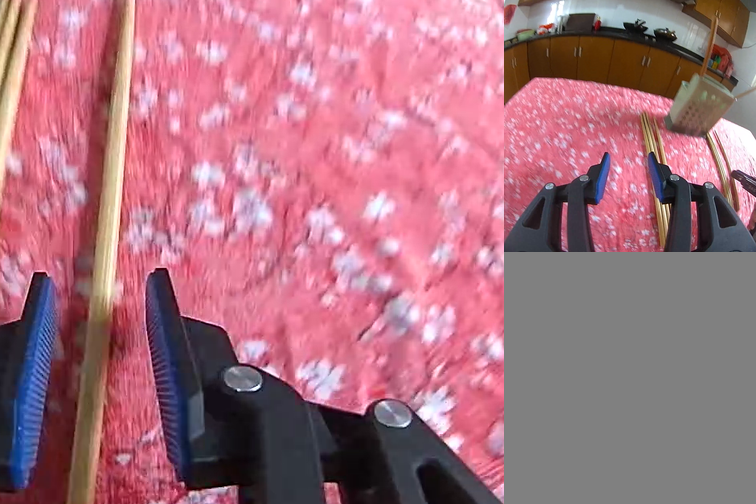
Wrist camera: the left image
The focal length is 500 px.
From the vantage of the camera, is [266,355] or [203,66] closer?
[266,355]

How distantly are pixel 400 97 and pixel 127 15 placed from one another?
122 mm

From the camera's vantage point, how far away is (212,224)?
0.153m

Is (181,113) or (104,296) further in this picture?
(181,113)

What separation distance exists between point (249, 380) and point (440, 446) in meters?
0.036

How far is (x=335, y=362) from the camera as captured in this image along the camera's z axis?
13.7 centimetres

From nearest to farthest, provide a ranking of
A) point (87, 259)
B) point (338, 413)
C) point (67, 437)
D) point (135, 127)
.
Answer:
point (338, 413) < point (67, 437) < point (87, 259) < point (135, 127)

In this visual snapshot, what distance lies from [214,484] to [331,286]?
0.082 m

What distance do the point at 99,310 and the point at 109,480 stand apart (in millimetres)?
48

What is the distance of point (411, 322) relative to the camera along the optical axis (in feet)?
0.475

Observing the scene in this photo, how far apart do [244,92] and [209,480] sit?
14.5cm

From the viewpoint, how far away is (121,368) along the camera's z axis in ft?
0.422

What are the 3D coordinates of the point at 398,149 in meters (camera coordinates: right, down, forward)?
(0.056, -0.035, 0.178)

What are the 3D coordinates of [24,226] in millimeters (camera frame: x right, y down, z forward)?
(-71, -7, 144)

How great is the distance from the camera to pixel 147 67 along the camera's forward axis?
0.184 metres

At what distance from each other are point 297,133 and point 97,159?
0.234ft

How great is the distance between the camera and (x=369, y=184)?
16.8cm

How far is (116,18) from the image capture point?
0.197 metres

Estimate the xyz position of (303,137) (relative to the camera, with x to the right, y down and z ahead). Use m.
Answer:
(0.019, -0.040, 0.174)

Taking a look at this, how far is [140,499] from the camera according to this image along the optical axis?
4.46 inches

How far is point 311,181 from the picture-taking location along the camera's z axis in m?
0.165

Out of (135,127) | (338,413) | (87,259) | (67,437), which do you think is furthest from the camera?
(135,127)

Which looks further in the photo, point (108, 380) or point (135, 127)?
point (135, 127)
